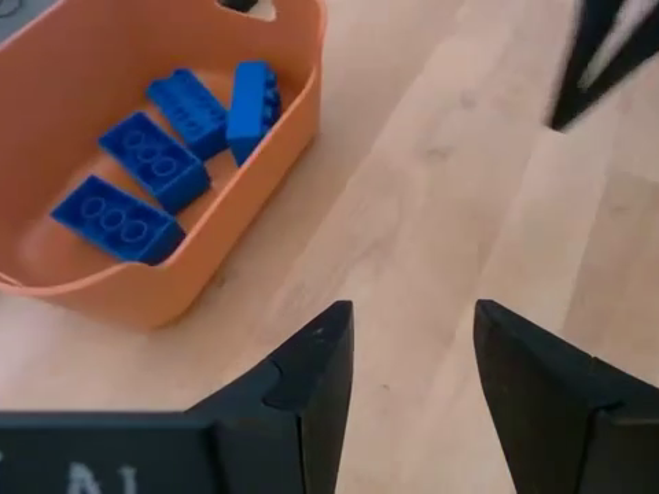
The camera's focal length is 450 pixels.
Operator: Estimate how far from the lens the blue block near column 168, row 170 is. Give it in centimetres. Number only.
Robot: 25.4
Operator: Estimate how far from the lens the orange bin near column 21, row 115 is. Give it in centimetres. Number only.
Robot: 23.8
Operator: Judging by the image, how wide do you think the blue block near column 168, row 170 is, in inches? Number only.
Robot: 1.2
